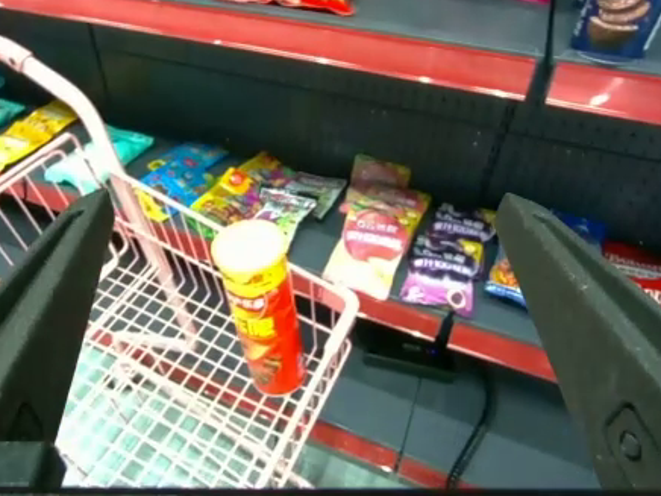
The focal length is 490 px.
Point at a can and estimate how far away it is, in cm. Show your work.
Position in the image: (260, 307)
Edges: (230, 312), (295, 303)
Span in pixels = √((295 - 230)² + (312 - 303)²) = 66 px
Physical span ≈ 6.4 cm
Distance from the camera = focal length × physical span / span in pixels = 490 × 6.4 / 66 = 47.5 cm
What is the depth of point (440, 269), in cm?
79.9
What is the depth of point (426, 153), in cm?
91.3
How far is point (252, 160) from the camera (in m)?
1.01
